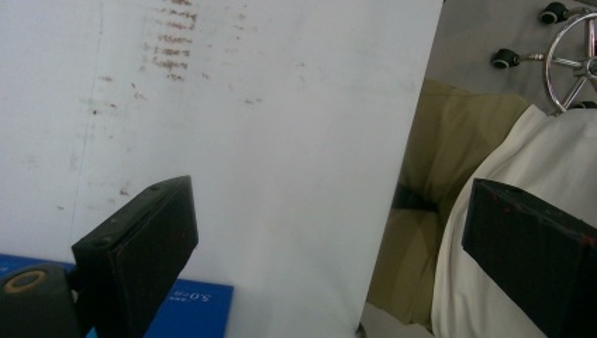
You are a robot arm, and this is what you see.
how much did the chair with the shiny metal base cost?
can't tell its price from the photo.
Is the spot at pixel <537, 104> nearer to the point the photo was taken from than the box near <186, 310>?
No.
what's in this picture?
a robot gripper's dark jaws are held over a scuffed white tabletop, with a flat blue item at the lower left and a person in khaki pants beside the table.
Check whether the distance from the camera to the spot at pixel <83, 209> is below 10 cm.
No.
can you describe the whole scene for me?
the camera looks down past two black gripper jaws at a white surface with brownish smudges and scuffs on it. a blue object with pale printing pokes in at the bottom left. to the right, someone in khaki pants and a light top is next to the table, with a chrome chair base on casters on the grey floor above them.
